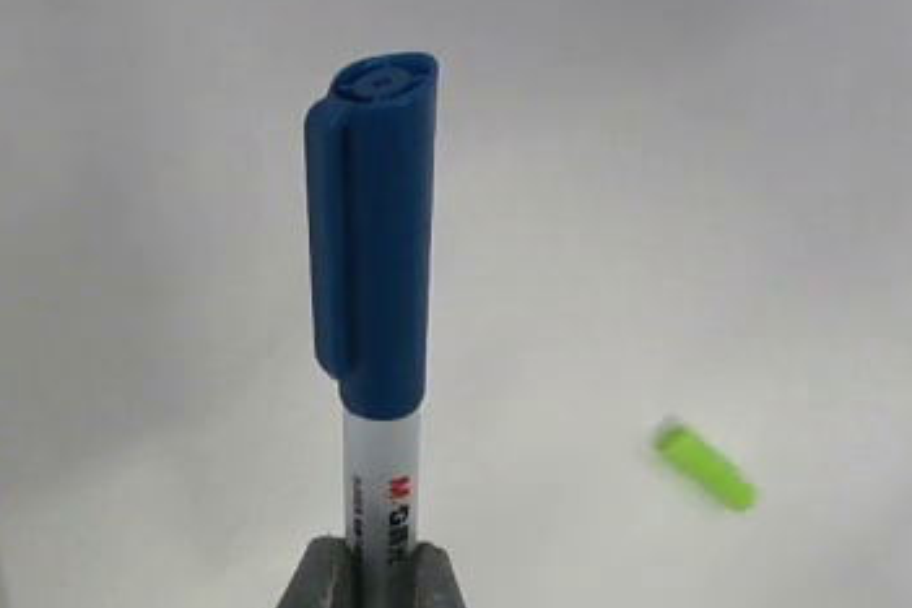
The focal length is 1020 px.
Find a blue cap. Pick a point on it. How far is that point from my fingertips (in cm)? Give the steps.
Where the fingertips would meet: at (439, 577), depth ≈ 14.9 cm
Blue cap: at (372, 123), depth ≈ 10.0 cm
Forward = object depth - fingertip depth = 10.0 - 14.9 = -4.9 cm
Right of the fingertips ≈ -0.7 cm
Down from the fingertips ≈ -5.1 cm
Distance = sqrt(forward^2 + right^2 + down^2) = sqrt((-4.9)^2 + (-0.7)^2 + (-5.1)^2) = 7.1 cm
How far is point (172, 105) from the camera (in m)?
0.263
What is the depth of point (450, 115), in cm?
30.7
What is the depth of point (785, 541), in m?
0.373
